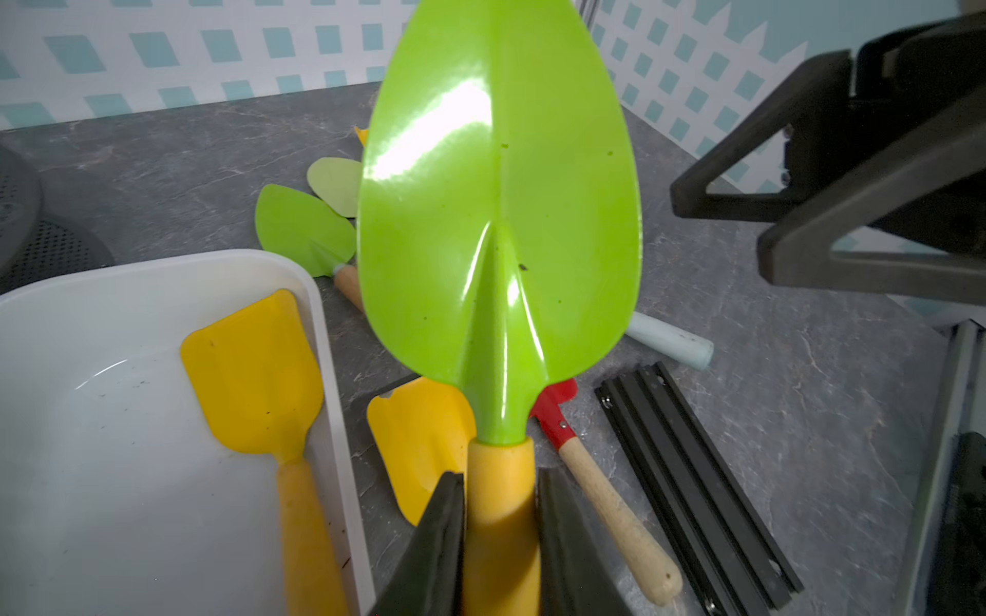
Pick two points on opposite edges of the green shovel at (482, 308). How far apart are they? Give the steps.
True size ≈ 6.3 cm
Opposite edges: (365, 308), (633, 308)
Size in pixels = 633 - 365 = 268 px
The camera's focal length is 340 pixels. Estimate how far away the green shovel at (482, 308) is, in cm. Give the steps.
Depth = focal length · true size / size in pixels = 340 · 6.3 / 268 = 8.0 cm
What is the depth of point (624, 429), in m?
0.251
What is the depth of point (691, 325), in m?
0.343
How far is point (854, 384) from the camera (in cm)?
34.1
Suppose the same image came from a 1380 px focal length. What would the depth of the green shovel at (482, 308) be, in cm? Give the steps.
Depth = focal length · true size / size in pixels = 1380 · 6.3 / 268 = 32.4 cm
